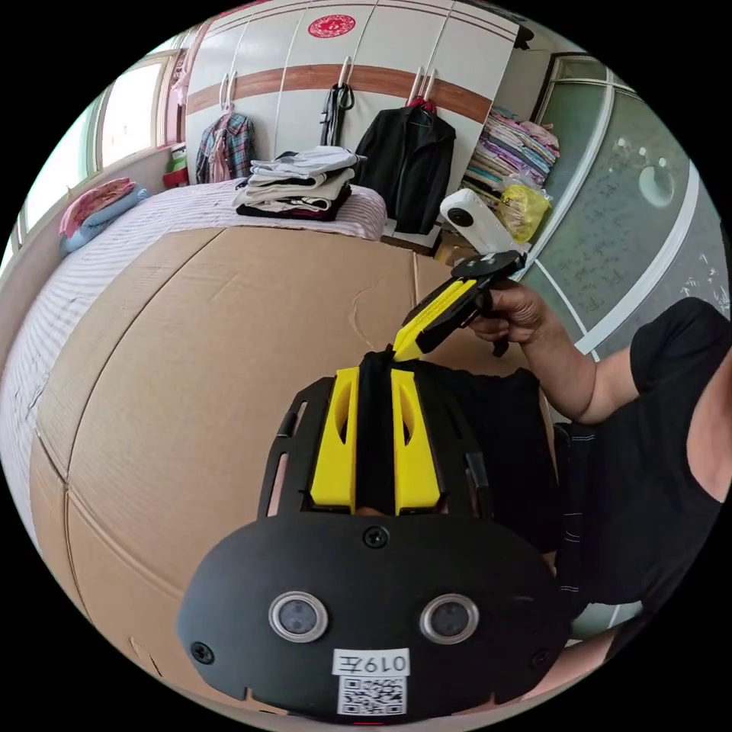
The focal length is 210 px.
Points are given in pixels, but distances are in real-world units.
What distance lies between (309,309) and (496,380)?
0.281 meters

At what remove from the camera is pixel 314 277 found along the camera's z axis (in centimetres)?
35.1

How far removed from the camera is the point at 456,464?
7.0cm

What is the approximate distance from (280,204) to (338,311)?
490mm

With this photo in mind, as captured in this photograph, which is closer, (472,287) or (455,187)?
(472,287)

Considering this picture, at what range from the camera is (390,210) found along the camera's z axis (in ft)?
4.335

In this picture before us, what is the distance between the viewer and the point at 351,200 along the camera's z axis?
0.685 metres

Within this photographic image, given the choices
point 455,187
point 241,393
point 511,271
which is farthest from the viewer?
point 455,187

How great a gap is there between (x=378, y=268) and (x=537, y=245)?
1.748m

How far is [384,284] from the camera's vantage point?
1.229 ft

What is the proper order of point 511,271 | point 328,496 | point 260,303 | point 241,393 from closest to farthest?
point 328,496 < point 511,271 < point 241,393 < point 260,303

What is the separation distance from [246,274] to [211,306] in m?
0.091

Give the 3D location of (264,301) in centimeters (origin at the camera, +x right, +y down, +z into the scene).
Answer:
(-16.5, -10.9, 30.3)

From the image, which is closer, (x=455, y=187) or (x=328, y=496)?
(x=328, y=496)

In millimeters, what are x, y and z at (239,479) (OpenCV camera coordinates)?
(-131, 108, 176)

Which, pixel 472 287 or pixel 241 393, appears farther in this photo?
pixel 241 393

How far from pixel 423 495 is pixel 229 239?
1.987 ft

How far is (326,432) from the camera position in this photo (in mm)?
83

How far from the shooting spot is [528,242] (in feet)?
4.097

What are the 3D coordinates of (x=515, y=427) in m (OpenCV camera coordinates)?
(0.180, 0.069, 0.223)

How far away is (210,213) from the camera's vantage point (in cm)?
51.1

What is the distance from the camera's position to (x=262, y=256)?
1.200 feet

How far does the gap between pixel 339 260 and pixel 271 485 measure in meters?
0.418
